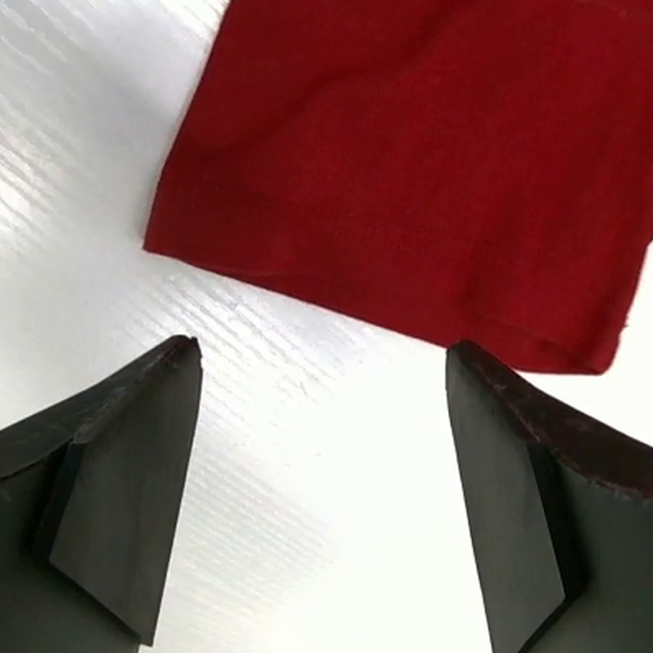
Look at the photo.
Compared with the jaws, the red cloth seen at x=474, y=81 is off to the right.
In camera coordinates, the red cloth has a depth of 0.22 meters.
